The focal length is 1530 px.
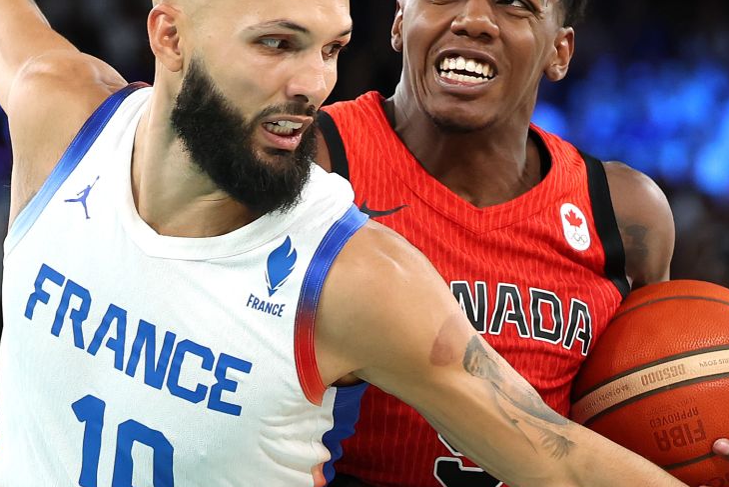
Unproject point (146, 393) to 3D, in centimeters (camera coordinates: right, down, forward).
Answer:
(-42, 29, 294)

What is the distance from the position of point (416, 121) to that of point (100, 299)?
1.06 meters

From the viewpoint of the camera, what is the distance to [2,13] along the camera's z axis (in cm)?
367

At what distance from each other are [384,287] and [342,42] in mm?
504

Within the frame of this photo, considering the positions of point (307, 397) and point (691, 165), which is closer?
point (307, 397)

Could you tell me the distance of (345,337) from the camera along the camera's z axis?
287cm

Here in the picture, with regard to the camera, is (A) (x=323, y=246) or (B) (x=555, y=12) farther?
(B) (x=555, y=12)

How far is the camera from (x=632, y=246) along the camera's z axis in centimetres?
383

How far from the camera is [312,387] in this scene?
9.63 ft

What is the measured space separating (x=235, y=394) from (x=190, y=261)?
28cm

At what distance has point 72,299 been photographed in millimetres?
3033

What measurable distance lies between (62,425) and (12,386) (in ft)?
0.59

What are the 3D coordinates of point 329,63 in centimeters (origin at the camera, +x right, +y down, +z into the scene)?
(-7, -34, 293)

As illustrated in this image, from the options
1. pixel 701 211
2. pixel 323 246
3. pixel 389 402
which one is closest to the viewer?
pixel 323 246

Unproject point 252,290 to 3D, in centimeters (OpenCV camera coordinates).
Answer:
(-21, 9, 292)

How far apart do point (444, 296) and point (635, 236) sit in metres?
1.11

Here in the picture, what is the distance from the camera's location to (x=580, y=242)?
370cm

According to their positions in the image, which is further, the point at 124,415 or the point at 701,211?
the point at 701,211

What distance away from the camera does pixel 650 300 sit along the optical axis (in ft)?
11.9

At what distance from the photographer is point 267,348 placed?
2904 mm

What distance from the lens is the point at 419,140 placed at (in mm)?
3726

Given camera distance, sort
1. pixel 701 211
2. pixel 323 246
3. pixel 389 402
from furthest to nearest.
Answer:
pixel 701 211, pixel 389 402, pixel 323 246

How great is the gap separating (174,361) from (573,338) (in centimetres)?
108
